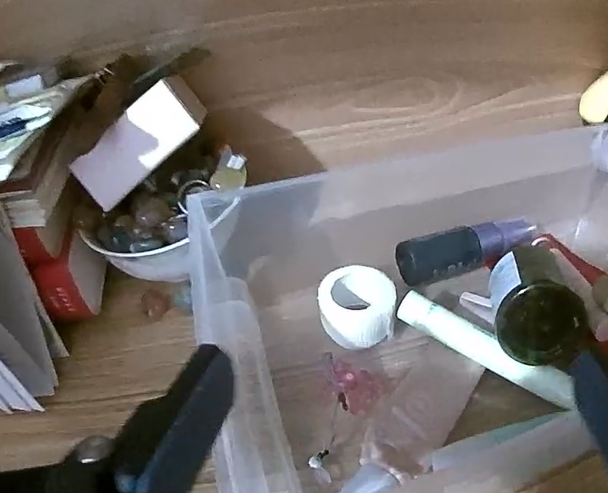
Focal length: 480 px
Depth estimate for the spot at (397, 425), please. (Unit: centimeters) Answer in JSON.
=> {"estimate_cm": 19.5}
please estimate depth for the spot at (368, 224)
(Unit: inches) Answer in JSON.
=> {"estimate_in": 10.3}
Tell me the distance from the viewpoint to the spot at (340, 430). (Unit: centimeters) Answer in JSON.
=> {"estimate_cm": 21.7}
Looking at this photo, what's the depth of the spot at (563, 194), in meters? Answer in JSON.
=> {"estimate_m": 0.282}
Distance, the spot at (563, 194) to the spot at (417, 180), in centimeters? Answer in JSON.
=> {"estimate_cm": 11.4}
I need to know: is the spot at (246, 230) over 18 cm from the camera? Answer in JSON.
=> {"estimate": true}
